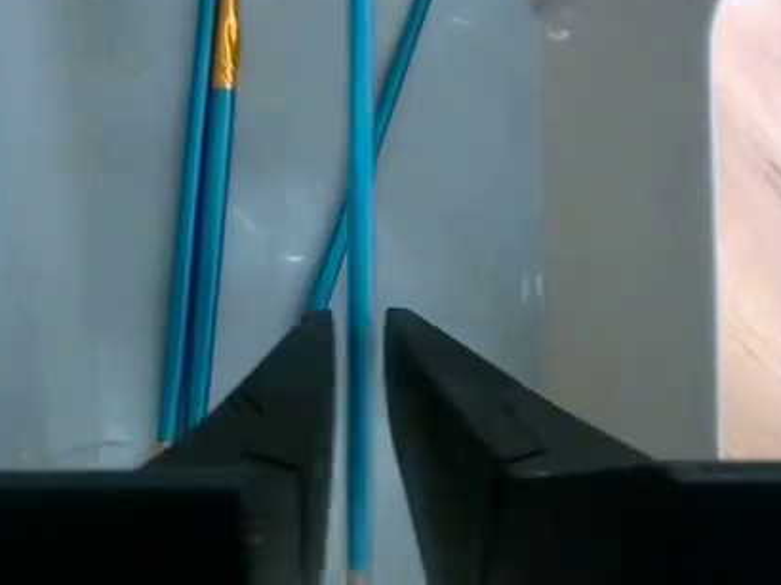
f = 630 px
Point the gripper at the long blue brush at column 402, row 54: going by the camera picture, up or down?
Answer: Up.
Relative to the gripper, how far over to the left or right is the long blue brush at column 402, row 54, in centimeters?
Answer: 1.5 cm right.
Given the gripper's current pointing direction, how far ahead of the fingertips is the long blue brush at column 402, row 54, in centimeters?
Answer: Around 8.2 cm.
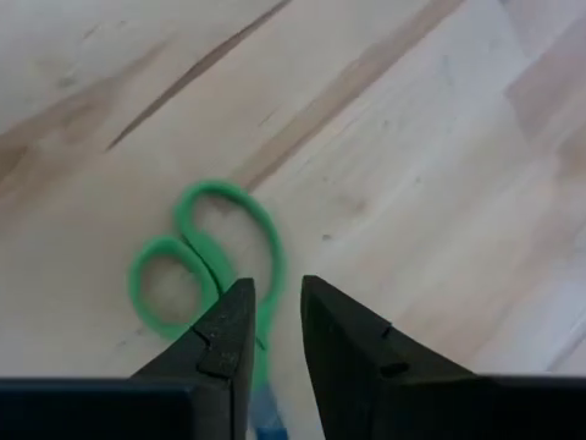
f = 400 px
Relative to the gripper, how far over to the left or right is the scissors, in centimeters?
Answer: 2.7 cm left.
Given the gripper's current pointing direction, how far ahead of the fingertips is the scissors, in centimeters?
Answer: Around 3.4 cm.
